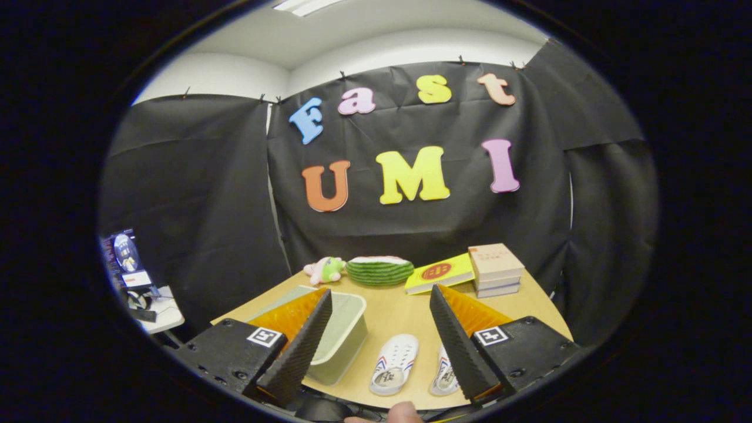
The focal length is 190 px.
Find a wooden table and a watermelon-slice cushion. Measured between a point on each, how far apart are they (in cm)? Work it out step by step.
Wooden table: pixel (393, 311), depth: about 55.8 cm
Watermelon-slice cushion: pixel (379, 271), depth: about 71.3 cm
Difference across the image: about 13.0 cm
Depth difference = 71.3 - 55.8 = 15.5 cm
Distance = sqrt(difference across the image^2 + depth difference^2) = sqrt(13.0^2 + 15.5^2) = 20.2 cm
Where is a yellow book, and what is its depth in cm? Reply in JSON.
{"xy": [439, 274], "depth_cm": 66.4}
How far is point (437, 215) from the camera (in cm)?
89.0
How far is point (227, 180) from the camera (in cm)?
81.2
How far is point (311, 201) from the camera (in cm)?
106.0
